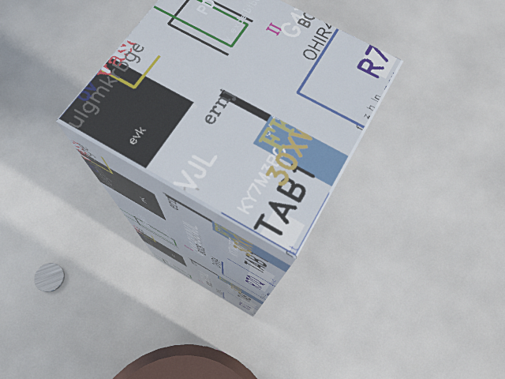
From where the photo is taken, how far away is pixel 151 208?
5.97 inches

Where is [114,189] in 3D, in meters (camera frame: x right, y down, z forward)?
(-0.049, 0.000, 0.158)

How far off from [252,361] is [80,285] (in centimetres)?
11.9

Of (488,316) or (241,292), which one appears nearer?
(241,292)

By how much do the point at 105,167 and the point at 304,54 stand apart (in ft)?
0.224

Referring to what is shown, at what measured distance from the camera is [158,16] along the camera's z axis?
0.430 ft

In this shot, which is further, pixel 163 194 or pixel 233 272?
pixel 233 272

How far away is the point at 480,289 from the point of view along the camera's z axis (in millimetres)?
297

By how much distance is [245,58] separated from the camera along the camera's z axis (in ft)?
0.419

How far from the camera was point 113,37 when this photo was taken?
0.350 metres

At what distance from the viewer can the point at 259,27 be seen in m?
0.132

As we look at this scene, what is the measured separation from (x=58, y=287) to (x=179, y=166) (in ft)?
0.679

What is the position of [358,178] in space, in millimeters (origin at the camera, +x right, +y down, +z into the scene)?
(76, -8, 320)

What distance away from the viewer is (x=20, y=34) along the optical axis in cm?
34.6

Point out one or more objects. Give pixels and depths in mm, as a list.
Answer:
- coin (49, 277): 282 mm

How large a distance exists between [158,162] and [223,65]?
34mm

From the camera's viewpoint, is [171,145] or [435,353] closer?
[171,145]

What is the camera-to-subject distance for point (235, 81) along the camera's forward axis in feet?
0.410
